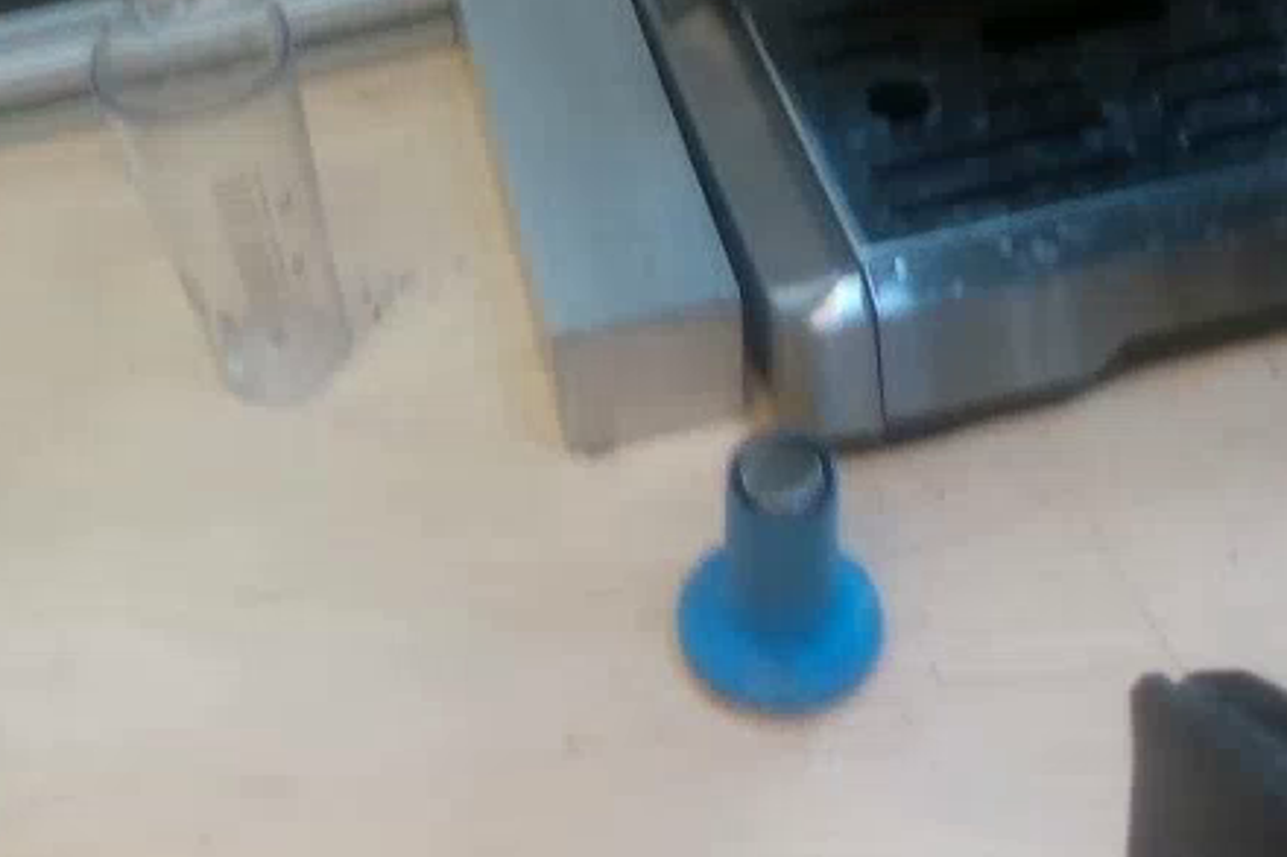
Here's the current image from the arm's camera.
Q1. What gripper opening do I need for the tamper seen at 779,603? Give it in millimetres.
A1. Close to 43 millimetres.

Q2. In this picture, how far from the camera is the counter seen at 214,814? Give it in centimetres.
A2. That's 43.9 centimetres.

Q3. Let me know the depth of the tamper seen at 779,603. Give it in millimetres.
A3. Maybe 414 millimetres.

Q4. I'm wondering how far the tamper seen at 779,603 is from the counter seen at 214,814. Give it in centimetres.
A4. About 14.8 centimetres, straight-line.

